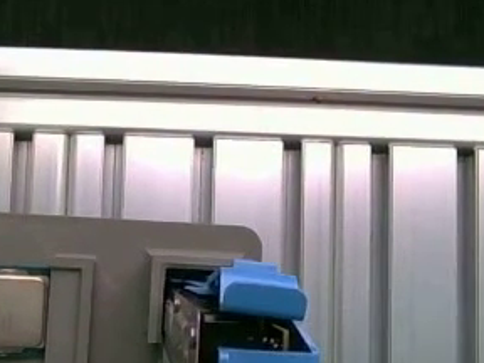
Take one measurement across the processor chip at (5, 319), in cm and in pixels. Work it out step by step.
True size ≈ 3.4 cm
Endpoints: (5, 269), (5, 353)
Size in pixels = 353 − 269 = 84 px
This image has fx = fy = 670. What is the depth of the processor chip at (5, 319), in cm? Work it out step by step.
Distance = focal length × true size / size in pixels = 670 × 3.4 / 84 = 27.1 cm
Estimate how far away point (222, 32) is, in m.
1.13
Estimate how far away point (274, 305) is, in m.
0.13
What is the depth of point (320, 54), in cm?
113.2
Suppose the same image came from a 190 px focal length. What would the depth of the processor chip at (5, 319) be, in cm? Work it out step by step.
Distance = focal length × true size / size in pixels = 190 × 3.4 / 84 = 7.7 cm
